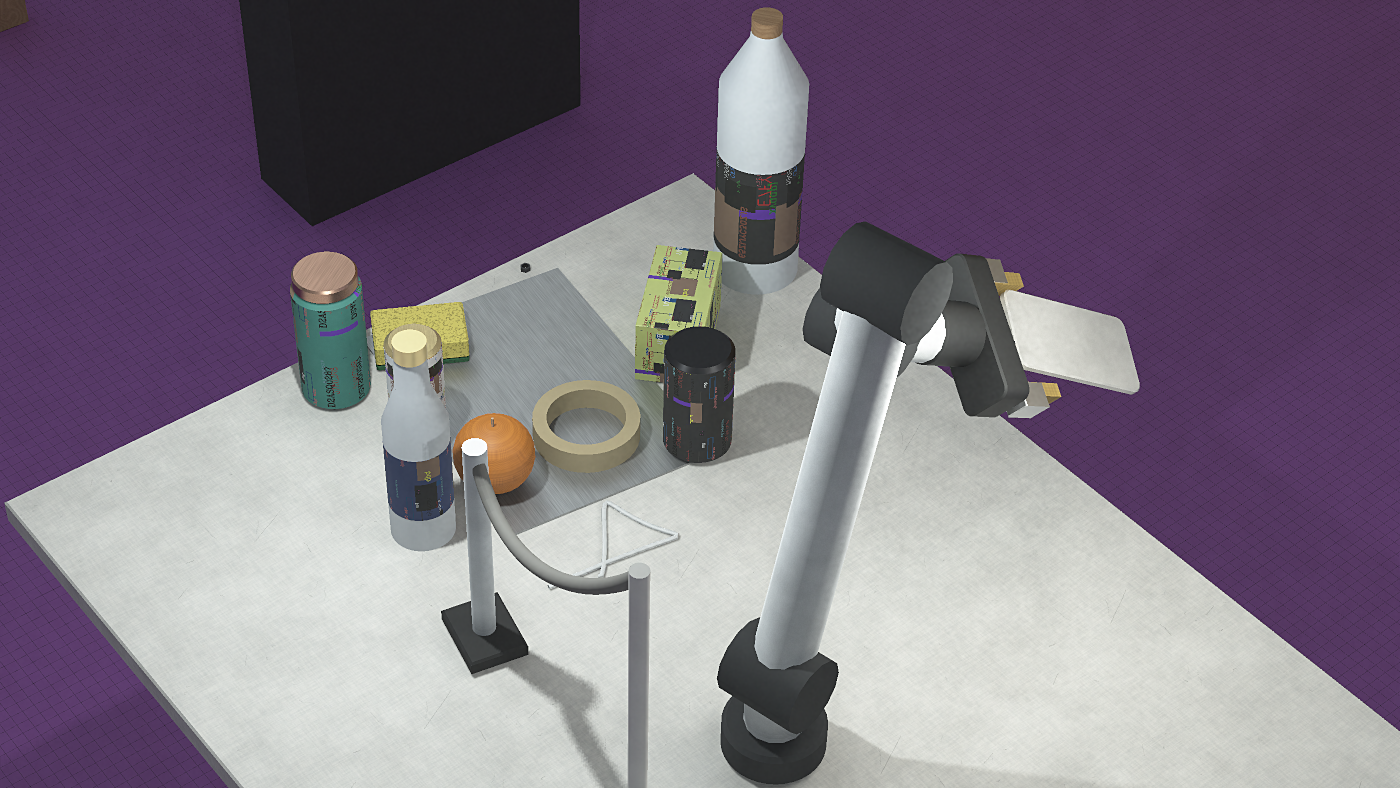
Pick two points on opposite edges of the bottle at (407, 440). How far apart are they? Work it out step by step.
Real size ≈ 5.9 cm
Endpoints: (383, 442), (450, 438)
Apparent size = sqrt((450 - 383)^2 + (442 - 438)^2) = 67 px
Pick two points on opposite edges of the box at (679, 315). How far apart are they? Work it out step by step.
Real size ≈ 7.5 cm
Endpoints: (640, 307), (715, 323)
Apparent size = sqrt((715 - 640)^2 + (323 - 307)^2) = 77 px
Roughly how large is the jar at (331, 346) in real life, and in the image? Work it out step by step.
Real size ≈ 15.7 cm
Endpoints: (321, 252), (339, 408)
Apparent size = sqrt((339 - 321)^2 + (408 - 252)^2) = 157 px
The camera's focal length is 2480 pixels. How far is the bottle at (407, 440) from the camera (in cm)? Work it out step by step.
Depth = focal length * real size / apparent size = 2480 * 5.9 / 67 = 218.4 cm
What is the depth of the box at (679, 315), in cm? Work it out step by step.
Depth = focal length * real size / apparent size = 2480 * 7.5 / 77 = 241.6 cm
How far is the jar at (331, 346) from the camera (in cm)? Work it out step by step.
Depth = focal length * real size / apparent size = 2480 * 15.7 / 157 = 248.0 cm
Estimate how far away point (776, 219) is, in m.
2.48
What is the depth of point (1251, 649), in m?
2.20
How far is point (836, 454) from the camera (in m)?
1.92
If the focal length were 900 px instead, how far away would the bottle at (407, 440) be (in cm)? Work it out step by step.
Depth = focal length * real size / apparent size = 900 * 5.9 / 67 = 79.3 cm
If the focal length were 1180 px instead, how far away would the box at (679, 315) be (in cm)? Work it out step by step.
Depth = focal length * real size / apparent size = 1180 * 7.5 / 77 = 114.9 cm
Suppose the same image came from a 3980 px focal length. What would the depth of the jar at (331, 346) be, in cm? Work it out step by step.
Depth = focal length * real size / apparent size = 3980 * 15.7 / 157 = 398.0 cm
